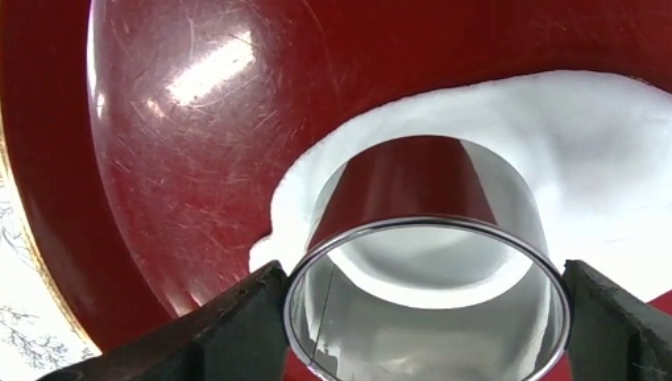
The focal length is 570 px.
Comparing pixel (x=647, y=44) and pixel (x=622, y=360), the smaller distance from the camera belongs to pixel (x=622, y=360).
The distance from the camera to the round red plate at (x=393, y=0) is 145 millimetres.
Pixel (x=244, y=360) lies at roughly 113 millimetres from the camera.
The image puts pixel (x=468, y=197) at a depth of 118 millimetres.
The estimated depth of pixel (x=506, y=289) from the camera is 163 millimetres.
In the real scene, the round red plate at (x=393, y=0) and pixel (x=244, y=360) are separated by 92 millimetres, point to point.
The estimated distance from pixel (x=597, y=178) to pixel (x=506, y=289) is 42 millimetres.
